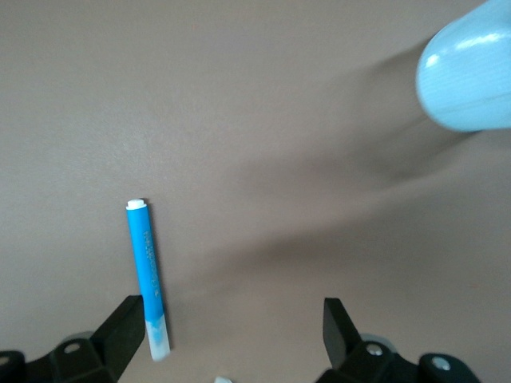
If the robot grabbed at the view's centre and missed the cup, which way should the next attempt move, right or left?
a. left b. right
b. right
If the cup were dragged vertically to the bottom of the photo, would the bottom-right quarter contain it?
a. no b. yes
b. yes
